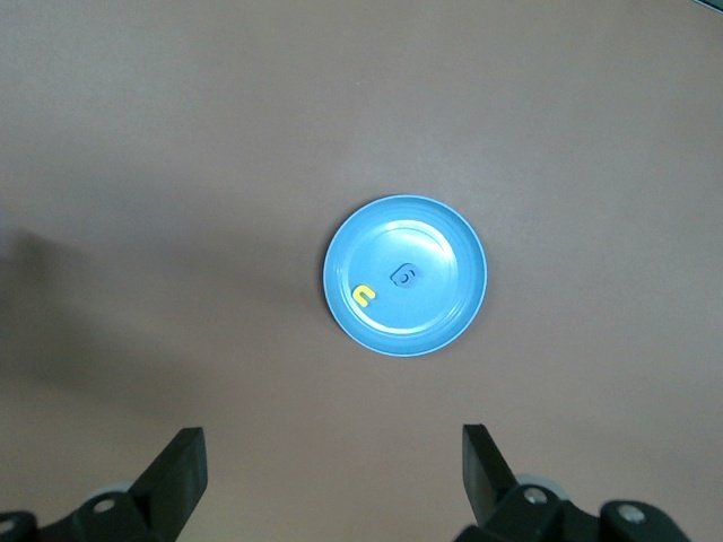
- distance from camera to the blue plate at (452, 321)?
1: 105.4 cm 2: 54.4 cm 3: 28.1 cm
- 2
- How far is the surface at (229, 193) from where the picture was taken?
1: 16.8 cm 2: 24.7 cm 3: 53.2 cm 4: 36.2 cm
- 3
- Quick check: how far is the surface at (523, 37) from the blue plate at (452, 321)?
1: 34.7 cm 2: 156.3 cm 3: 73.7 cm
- 1
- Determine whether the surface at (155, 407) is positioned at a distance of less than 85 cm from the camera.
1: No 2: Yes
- 2
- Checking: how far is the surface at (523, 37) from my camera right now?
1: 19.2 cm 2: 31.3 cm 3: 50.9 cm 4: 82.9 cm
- 3
